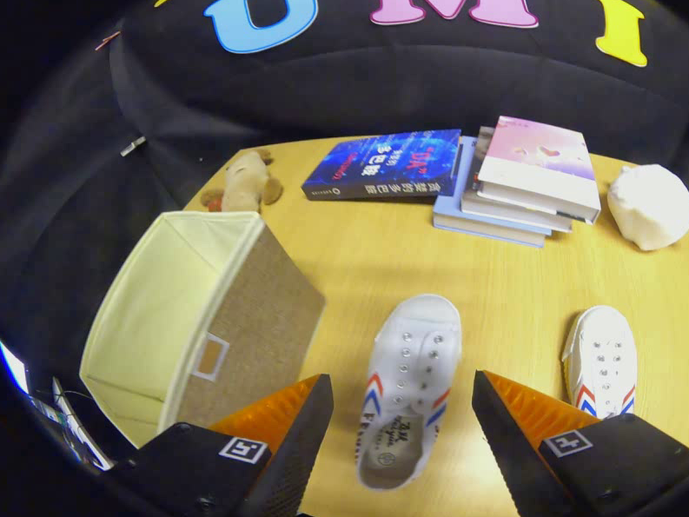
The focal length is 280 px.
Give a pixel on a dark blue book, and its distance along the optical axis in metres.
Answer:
[383,165], 0.442 metres

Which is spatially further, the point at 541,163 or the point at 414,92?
the point at 414,92

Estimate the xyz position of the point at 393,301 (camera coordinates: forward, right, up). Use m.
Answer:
(0.342, 0.058, -0.061)

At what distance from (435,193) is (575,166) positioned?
0.718 ft

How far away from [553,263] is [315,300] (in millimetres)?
316

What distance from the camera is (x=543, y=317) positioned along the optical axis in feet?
0.863

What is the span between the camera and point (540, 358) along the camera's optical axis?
0.235m

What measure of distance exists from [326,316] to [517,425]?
295 mm

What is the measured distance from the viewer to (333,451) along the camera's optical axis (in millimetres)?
240

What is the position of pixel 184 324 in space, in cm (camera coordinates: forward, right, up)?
(38.3, -25.4, -11.1)

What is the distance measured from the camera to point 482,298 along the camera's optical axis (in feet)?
1.008

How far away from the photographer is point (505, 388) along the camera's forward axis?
0.343ft

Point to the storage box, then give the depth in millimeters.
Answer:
[200,315], 199 millimeters

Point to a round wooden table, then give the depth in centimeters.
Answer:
(518,289), 29.8 centimeters

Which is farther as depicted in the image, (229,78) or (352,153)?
(229,78)

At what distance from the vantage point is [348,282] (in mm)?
380

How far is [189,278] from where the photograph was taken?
38.8cm

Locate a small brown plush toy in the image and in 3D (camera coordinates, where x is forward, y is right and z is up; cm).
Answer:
[245, 182], at (54.7, -21.0, 17.8)

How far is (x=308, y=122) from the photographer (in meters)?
0.730

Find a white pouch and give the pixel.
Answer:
(652,204)

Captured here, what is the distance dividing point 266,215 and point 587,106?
77.5 centimetres
